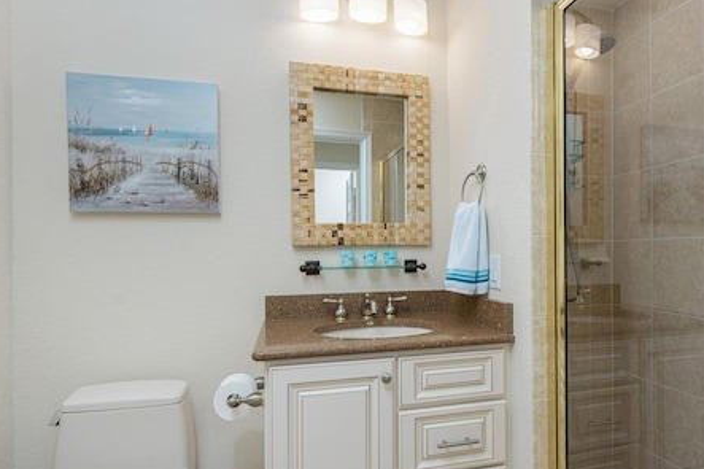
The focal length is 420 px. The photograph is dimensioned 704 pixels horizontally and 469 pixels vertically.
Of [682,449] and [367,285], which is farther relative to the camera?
[367,285]

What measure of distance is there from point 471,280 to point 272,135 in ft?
3.48

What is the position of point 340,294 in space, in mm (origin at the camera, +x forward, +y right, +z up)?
(1879, -37, -277)

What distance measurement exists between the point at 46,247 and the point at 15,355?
422mm

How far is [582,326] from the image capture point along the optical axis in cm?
131

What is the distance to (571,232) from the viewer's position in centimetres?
131

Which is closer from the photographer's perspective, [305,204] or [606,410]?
[606,410]

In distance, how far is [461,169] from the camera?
187 cm

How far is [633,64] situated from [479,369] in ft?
3.88

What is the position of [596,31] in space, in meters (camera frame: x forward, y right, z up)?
(1.34, 0.82, 0.68)

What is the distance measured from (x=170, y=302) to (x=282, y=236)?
0.52 m

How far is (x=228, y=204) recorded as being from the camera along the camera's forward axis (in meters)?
1.86

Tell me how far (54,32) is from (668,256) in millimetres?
2429

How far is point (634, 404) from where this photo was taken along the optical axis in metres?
1.36

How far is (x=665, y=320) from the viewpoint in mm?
1341

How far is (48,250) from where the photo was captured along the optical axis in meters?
1.75

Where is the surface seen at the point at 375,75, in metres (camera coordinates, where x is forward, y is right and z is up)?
(1.96, 0.13, 0.72)

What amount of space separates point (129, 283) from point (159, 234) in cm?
23

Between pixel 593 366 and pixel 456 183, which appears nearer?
pixel 593 366

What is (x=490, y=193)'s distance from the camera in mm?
1585

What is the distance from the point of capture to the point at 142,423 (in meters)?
1.52
